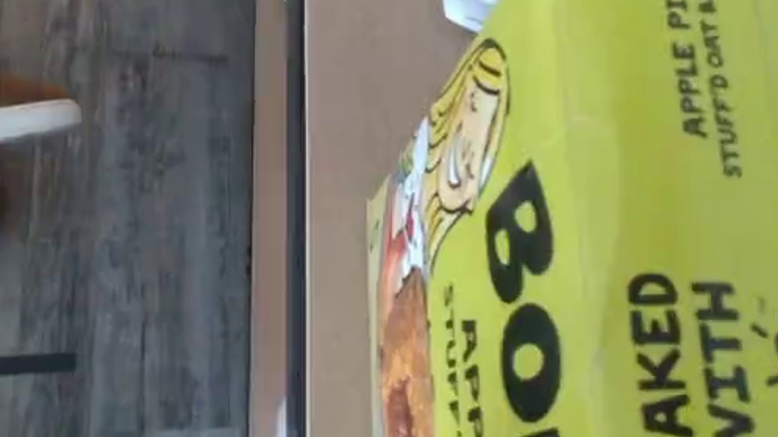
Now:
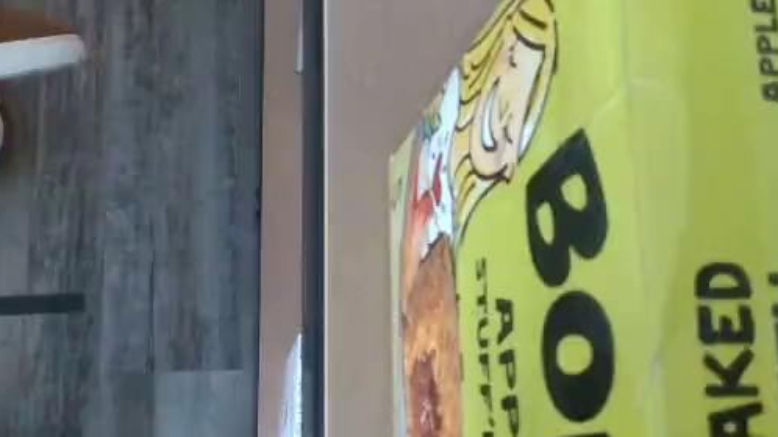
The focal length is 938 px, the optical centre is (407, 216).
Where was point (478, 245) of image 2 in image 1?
[446, 274]
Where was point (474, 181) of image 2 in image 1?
[441, 216]
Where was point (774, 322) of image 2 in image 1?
[697, 324]
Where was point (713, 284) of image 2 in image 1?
[643, 292]
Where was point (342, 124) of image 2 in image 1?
[326, 172]
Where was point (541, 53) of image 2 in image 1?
[496, 98]
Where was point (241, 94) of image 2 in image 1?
[232, 155]
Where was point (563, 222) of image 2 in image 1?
[517, 244]
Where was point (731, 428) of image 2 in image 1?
[662, 417]
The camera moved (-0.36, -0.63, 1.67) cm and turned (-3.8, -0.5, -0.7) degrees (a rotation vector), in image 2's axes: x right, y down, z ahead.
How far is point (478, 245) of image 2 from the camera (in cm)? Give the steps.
Match in image 1: (446, 274)
Lens distortion: small
With the camera's turn undone = (446, 274) rotated by (3.8, 0.5, 0.7) degrees = (454, 212)
Parallax in y = 212 - 245 = -33 px
Pixels from centre = 212 - 216 = -4 px
Depth = (focal length · move down - pixels from centre · move ahead) / parallax = (938 · (-0.63) - (-4) · 1.67) / (-33) = (-590.94 - (-6.68)) / (-33) = -584.26 / (-33) = 17.7 cm
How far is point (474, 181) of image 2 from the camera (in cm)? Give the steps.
Match in image 1: (441, 216)
Lens distortion: small
With the camera's turn undone = (441, 216) rotated by (3.8, 0.5, 0.7) degrees = (450, 154)
Parallax in y = 154 - 181 = -27 px
Pixels from centre = 154 - 216 = -62 px
Depth = (focal length · move down - pixels from centre · move ahead) / parallax = (938 · (-0.63) - (-62) · 1.67) / (-27) = (-590.94 - (-103.54)) / (-27) = -487.4 / (-27) = 18.1 cm
